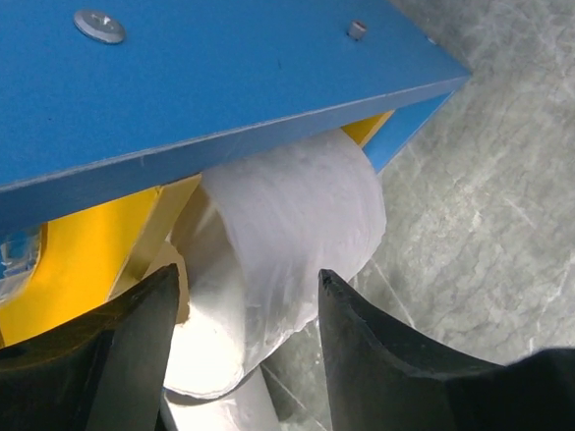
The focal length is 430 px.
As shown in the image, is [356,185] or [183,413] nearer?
[356,185]

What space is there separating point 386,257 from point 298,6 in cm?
24.8

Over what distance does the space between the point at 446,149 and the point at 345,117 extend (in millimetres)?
199

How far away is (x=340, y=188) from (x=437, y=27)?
0.625 ft

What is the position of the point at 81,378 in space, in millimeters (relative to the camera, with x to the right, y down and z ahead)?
(-34, 27, 68)

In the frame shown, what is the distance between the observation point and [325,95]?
0.443 ft

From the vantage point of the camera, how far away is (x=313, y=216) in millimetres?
159

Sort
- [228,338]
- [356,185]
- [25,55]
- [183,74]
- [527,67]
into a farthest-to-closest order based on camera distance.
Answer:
[527,67] → [356,185] → [228,338] → [183,74] → [25,55]

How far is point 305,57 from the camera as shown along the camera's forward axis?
147mm

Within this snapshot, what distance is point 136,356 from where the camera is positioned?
97mm

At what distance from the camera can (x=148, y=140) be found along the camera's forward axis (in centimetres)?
7.7

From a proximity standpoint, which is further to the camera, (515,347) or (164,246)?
(515,347)

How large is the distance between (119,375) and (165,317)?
38 mm

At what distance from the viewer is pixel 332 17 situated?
0.197m

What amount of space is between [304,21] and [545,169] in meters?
0.211

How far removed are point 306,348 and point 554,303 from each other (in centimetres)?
24.1

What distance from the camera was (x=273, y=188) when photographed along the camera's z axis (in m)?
0.147

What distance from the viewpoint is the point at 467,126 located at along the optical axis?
311mm

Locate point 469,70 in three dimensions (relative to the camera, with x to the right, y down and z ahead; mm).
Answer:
(124, -100, 300)

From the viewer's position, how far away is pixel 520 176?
30.3cm

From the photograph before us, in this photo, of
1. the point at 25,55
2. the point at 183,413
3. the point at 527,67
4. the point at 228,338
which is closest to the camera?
the point at 25,55

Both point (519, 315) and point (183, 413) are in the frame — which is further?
point (183, 413)

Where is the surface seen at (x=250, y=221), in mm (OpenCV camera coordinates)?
(-12, 2, 134)
